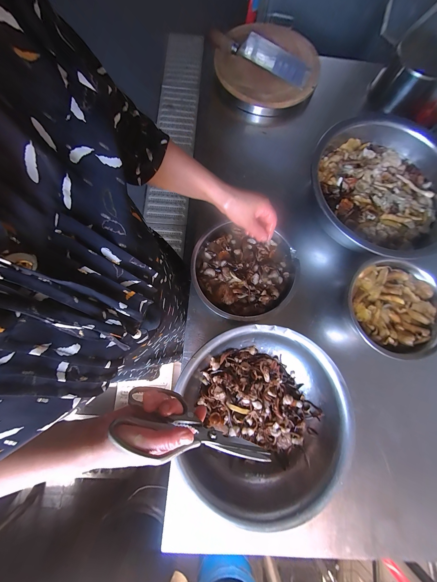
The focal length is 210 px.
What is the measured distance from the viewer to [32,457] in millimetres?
242

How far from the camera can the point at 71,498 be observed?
46.09 inches

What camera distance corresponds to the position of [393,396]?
516 millimetres

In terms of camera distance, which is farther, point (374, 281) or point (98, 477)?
point (98, 477)

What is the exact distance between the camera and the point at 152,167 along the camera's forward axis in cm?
33.6

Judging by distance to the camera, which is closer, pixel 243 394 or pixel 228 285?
pixel 243 394

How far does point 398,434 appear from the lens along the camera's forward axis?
1.623 ft

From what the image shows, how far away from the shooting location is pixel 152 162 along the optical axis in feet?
1.085

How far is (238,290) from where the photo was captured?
489mm

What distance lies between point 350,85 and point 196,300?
108.9cm

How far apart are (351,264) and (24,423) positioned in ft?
2.283

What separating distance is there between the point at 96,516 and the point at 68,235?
5.362ft

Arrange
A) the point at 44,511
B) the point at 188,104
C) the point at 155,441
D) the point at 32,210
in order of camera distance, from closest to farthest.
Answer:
the point at 32,210
the point at 155,441
the point at 44,511
the point at 188,104

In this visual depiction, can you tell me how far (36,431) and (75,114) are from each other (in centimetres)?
24.5

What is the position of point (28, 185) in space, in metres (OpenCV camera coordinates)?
(-0.126, -0.070, 0.140)

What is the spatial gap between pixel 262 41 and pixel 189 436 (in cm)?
108.5

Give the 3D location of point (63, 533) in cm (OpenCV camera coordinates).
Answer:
(-74.0, 116.2, 101.9)

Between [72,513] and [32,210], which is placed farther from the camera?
[72,513]

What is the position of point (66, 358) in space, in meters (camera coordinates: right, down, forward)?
(-0.124, 0.055, 0.174)

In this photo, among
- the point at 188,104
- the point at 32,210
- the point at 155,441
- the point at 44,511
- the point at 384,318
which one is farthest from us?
the point at 188,104

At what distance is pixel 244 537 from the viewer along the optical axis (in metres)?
0.443

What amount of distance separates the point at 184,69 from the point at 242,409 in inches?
95.55

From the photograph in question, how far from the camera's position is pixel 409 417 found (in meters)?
0.497
